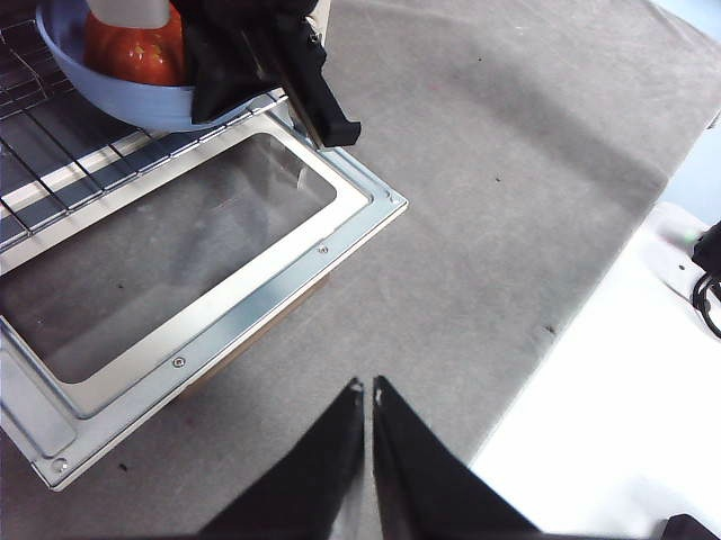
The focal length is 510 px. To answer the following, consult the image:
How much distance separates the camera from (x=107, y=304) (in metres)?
0.354

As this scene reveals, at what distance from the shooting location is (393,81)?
552mm

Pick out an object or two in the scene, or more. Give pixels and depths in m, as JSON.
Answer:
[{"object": "open door", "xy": [204, 253], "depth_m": 0.391}]

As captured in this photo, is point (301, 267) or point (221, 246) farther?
point (221, 246)

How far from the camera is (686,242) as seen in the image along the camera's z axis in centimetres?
51.0

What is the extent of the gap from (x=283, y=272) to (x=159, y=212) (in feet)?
0.417

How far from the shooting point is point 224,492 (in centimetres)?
30.8

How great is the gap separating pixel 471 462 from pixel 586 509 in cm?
8.3

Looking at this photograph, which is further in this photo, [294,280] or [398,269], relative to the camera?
[398,269]

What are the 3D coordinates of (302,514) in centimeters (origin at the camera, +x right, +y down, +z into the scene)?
(-0.9, 3.3, 6.9)

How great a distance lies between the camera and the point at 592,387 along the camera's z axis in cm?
40.0

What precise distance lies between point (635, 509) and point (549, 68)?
0.499 meters

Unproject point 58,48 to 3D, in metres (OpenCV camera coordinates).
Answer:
(-0.178, -0.127, 0.293)

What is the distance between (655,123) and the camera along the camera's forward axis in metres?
0.616

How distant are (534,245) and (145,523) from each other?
368 millimetres

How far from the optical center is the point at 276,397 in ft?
1.131

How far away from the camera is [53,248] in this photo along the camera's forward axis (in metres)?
0.369

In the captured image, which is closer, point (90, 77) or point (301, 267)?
point (90, 77)
